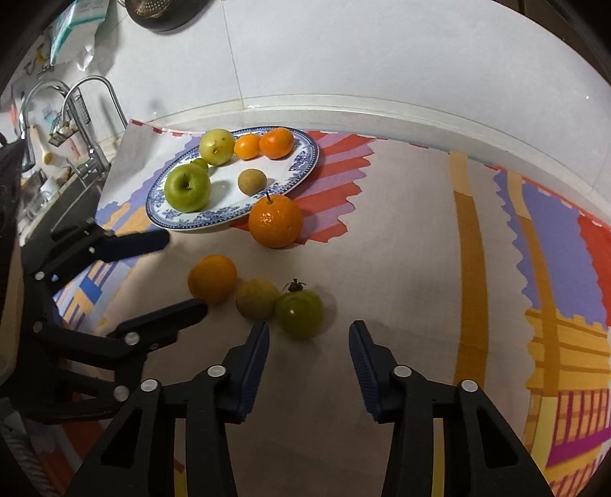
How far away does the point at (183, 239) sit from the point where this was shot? around 19.8 cm
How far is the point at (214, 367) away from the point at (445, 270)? around 16.1 cm
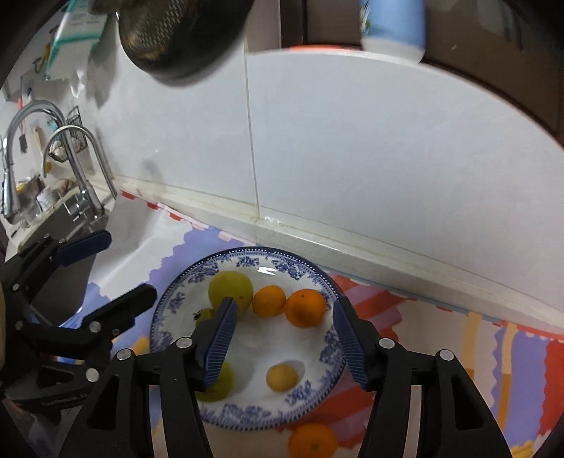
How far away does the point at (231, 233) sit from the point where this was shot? around 31.4 cm
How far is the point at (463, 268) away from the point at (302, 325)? around 19.6 cm
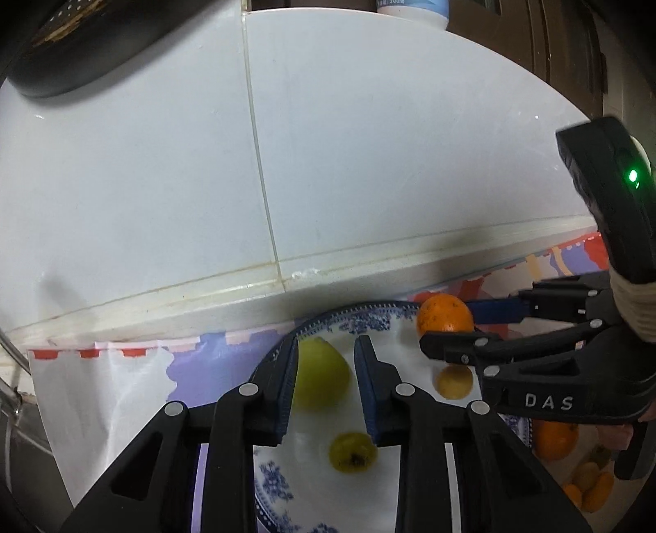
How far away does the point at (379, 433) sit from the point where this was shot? around 6.6 cm
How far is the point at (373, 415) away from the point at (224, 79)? around 17.7 cm
